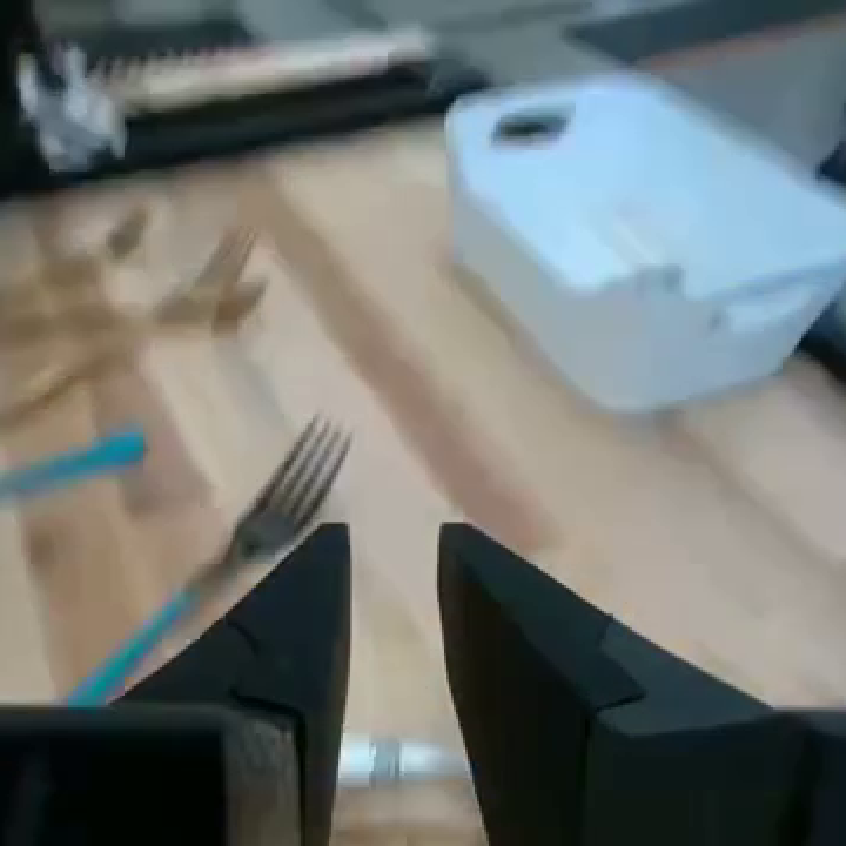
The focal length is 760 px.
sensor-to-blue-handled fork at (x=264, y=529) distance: 0.32 m
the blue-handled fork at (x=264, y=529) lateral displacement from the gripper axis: left: 0.04 m
